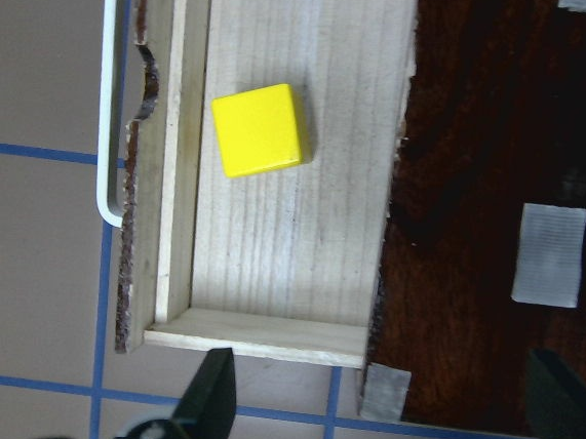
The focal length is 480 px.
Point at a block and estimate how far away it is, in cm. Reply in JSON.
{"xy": [259, 123], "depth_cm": 28.4}
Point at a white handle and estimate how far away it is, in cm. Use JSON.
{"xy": [108, 133], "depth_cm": 30.8}
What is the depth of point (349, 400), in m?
0.489
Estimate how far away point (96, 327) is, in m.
0.486
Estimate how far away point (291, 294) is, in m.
0.345
